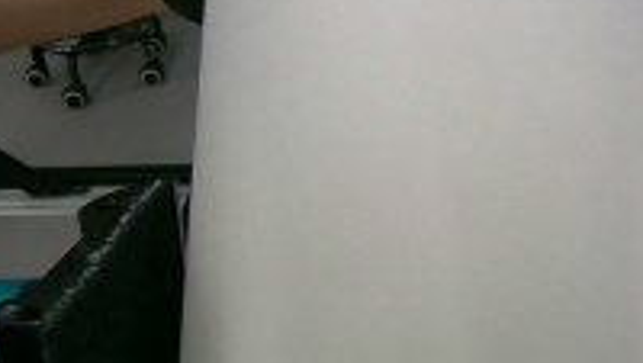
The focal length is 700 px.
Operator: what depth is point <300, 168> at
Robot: ~7.6 cm
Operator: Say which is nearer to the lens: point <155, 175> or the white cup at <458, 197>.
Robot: The white cup at <458, 197>
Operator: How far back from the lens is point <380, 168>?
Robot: ~7.4 cm
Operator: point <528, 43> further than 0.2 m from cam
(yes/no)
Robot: No
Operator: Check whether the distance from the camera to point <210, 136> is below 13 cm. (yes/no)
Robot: Yes
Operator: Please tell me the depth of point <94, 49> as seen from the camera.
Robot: ~226.1 cm
